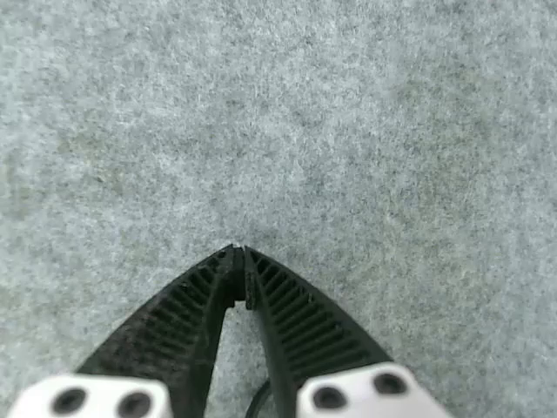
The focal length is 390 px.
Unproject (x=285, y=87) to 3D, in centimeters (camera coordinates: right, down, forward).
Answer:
(0.4, -4.1, 14.0)

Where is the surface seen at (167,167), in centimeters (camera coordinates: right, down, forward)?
(-3.6, -1.2, 13.6)

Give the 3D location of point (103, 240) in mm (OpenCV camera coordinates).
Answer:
(-57, 13, 134)

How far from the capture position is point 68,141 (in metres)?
0.134

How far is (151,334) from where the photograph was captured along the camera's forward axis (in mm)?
93

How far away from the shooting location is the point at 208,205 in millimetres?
137

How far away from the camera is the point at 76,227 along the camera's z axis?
134 millimetres

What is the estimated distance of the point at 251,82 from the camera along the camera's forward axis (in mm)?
139

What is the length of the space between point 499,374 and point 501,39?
12.1cm

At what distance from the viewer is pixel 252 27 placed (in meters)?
0.140

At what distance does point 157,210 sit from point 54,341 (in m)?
0.055

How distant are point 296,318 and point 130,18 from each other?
0.114 m

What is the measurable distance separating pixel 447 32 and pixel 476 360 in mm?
118

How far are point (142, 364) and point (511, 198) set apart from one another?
13.3 cm

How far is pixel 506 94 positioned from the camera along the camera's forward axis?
145 millimetres

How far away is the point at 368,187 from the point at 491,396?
8.6 cm

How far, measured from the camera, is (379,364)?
0.082 m

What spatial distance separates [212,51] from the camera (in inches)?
5.46
